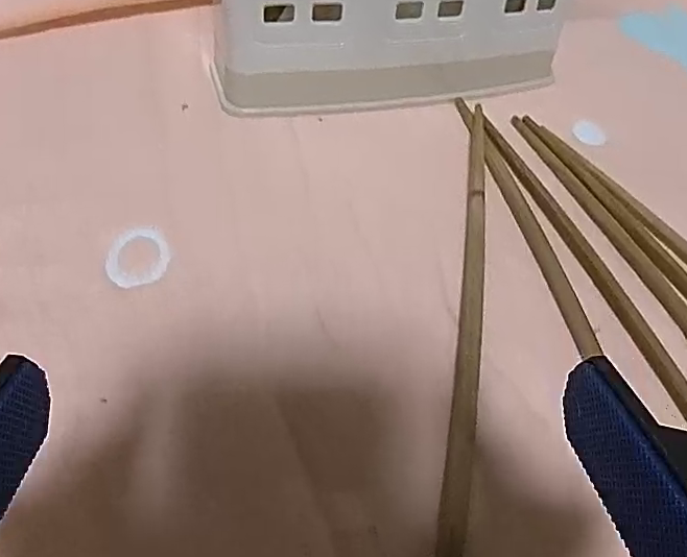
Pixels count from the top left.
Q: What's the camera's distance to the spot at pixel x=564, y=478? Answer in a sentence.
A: In camera coordinates, the spot at pixel x=564, y=478 has a depth of 191 mm.
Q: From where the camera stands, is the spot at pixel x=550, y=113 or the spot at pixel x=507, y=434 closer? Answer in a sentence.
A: Depth-wise, of the spot at pixel x=550, y=113 and the spot at pixel x=507, y=434, the nearer is the spot at pixel x=507, y=434.
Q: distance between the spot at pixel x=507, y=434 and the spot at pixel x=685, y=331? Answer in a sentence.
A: In the real scene, the spot at pixel x=507, y=434 and the spot at pixel x=685, y=331 are separated by 92 mm, point to point.
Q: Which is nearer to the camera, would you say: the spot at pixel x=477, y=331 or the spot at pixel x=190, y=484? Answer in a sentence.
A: Of the spot at pixel x=477, y=331 and the spot at pixel x=190, y=484, the camera is closer to the spot at pixel x=190, y=484.
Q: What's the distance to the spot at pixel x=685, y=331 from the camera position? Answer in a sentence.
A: Measured from the camera, the spot at pixel x=685, y=331 is 232 mm away.
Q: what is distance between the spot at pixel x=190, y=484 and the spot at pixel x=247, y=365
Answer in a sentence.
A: The vector from the spot at pixel x=190, y=484 to the spot at pixel x=247, y=365 has a length of 46 mm.
